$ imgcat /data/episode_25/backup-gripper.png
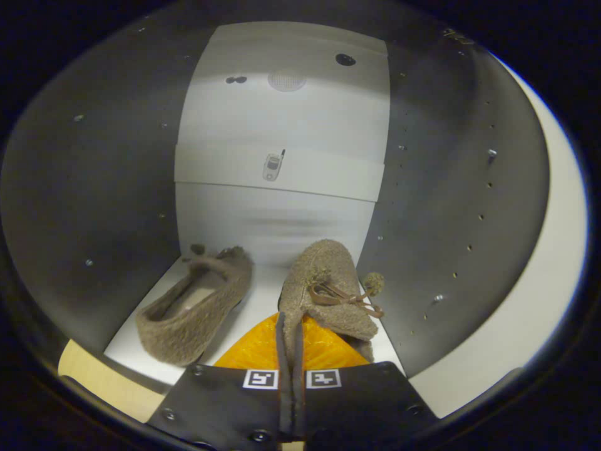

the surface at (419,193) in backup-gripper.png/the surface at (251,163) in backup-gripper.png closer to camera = The surface at (419,193) in backup-gripper.png.
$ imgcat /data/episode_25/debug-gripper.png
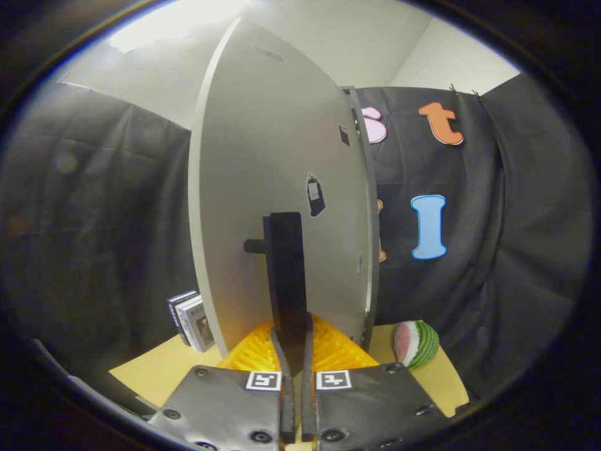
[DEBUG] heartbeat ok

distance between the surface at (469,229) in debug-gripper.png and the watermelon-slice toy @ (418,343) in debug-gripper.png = 22.2 inches.
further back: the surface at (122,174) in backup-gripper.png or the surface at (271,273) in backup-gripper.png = The surface at (271,273) in backup-gripper.png.
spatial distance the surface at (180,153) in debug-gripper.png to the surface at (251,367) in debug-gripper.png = 47.1 inches.
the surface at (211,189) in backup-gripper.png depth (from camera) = 12.1 inches.
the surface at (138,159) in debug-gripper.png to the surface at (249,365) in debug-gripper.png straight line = 40.6 inches.
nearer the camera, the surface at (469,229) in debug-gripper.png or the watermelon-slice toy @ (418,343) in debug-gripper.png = The watermelon-slice toy @ (418,343) in debug-gripper.png.
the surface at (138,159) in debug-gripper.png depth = 26.6 inches.
